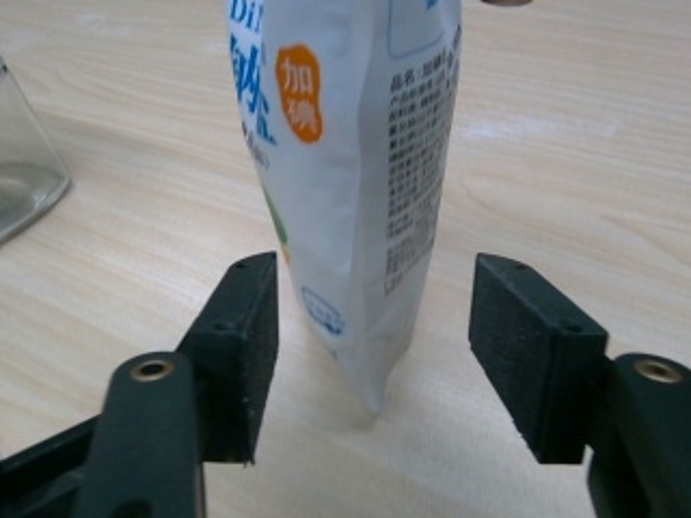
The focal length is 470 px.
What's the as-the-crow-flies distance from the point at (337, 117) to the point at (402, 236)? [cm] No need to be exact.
Around 4 cm.

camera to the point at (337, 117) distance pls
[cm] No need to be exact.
Around 9 cm.

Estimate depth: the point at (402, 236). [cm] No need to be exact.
Around 11 cm.

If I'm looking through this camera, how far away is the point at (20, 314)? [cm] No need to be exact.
Around 20 cm.

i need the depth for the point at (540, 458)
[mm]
Around 77 mm.

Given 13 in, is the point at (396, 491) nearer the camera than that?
Yes.

